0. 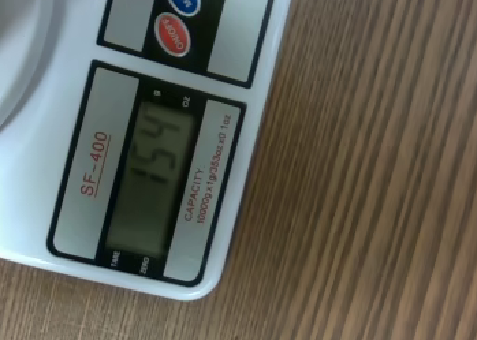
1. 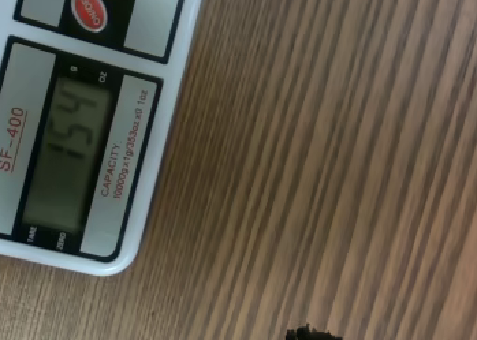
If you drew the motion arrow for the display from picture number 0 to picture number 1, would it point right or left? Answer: left
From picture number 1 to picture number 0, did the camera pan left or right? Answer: left
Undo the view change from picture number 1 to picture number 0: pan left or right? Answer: right
